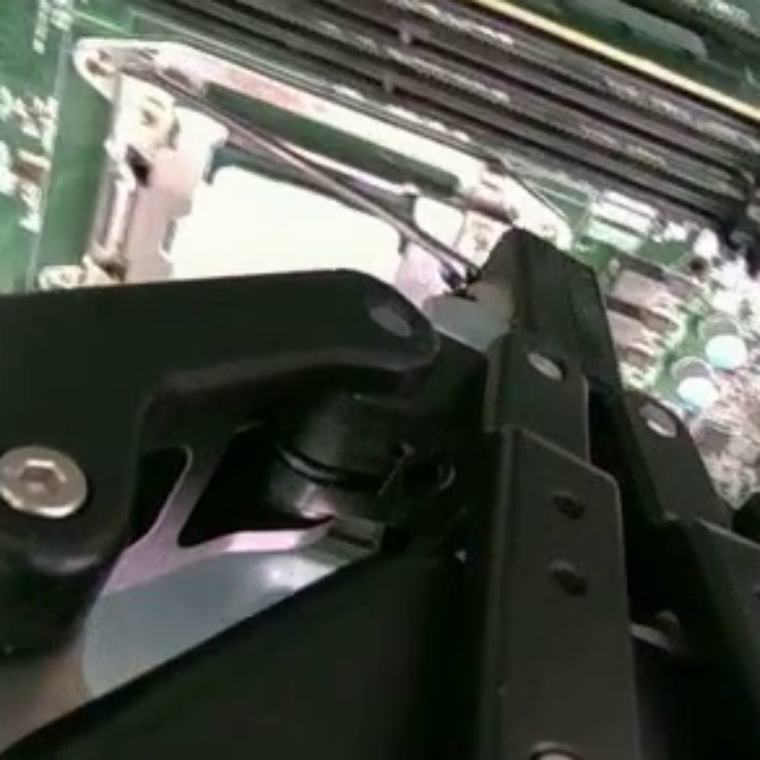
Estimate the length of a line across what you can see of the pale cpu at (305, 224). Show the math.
Actual span ~ 4.3 cm
Edge pixels: (184, 221), (392, 227)
Span in the image = sqrt((392 - 184)**2 + (227 - 221)**2) = 208 px
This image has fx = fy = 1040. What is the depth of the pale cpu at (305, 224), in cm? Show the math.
Depth = focal length * actual span / span in the image = 1040 * 4.3 / 208 = 21.5 cm
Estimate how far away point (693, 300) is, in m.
0.22
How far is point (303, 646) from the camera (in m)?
0.07
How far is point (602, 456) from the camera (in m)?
0.12
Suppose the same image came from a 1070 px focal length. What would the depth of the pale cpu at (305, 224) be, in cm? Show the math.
Depth = focal length * actual span / span in the image = 1070 * 4.3 / 208 = 22.1 cm
